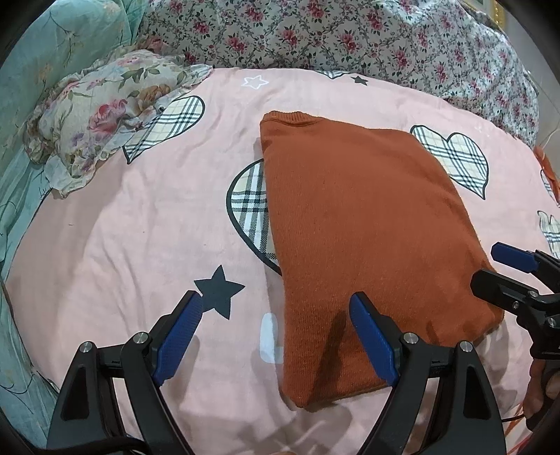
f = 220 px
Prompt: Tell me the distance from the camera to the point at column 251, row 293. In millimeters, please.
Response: 183

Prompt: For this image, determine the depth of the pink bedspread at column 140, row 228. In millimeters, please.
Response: 223

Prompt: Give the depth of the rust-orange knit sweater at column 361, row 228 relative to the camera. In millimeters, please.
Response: 179

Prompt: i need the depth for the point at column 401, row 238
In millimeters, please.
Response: 172

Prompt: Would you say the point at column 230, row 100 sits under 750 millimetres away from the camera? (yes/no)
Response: yes

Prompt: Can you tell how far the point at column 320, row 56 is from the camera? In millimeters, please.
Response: 410

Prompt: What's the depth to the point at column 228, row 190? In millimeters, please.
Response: 253

